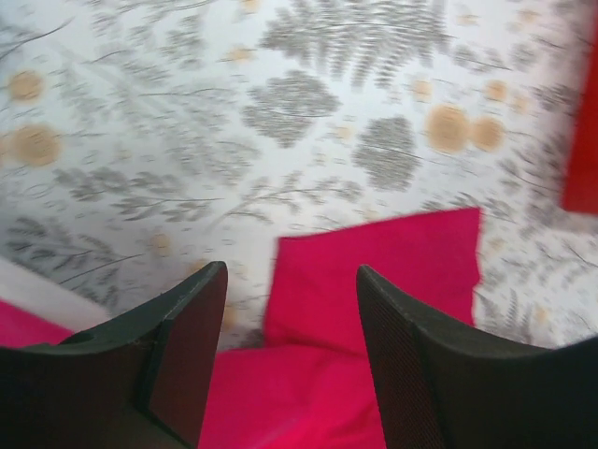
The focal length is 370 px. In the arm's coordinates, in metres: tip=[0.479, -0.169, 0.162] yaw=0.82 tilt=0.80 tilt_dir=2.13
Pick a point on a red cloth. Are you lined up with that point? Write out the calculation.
Red cloth: pixel (297, 393)
Going straight down, the gripper lands at: (243, 230)
Gap right in the picture ≈ 0.039 m
Gap up in the picture ≈ -0.129 m
Picture right, in the arm's axes = (cos(yaw), sin(yaw)) = (cos(0.82), sin(0.82)) = (0.682, 0.731)
Picture up, in the arm's axes = (-sin(yaw), cos(yaw)) = (-0.731, 0.682)
Move = gap right × picture right + gap up × picture up = 0.039 × (0.682, 0.731) + (-0.129) × (-0.731, 0.682) = (0.121, -0.059) m
Target = tip + move = (0.479, -0.169) + (0.121, -0.059) = (0.600, -0.228) m
Length of the move = √(0.121² + (-0.059)²) = 0.135 m
Lined up (within 0.02 m)? 0.135 ≥ 0.02, so no
